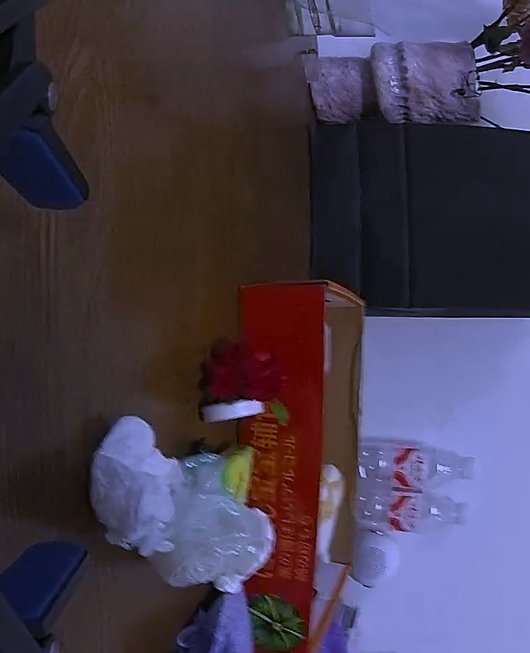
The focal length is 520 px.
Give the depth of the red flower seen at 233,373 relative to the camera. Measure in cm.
approximately 33.7 cm
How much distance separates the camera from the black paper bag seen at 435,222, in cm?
approximately 63.0 cm
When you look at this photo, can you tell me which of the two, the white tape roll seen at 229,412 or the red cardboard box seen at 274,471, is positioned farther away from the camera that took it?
the red cardboard box
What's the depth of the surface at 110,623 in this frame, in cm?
approximately 23.6 cm
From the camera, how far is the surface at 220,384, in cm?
approximately 33.4 cm
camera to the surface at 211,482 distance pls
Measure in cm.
approximately 27.7 cm
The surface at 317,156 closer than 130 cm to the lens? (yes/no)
yes
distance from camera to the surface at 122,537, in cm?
approximately 21.7 cm
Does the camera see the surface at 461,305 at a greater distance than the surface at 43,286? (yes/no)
yes
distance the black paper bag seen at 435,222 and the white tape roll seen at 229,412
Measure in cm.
approximately 43.0 cm
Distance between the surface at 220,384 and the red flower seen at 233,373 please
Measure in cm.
approximately 1.1 cm
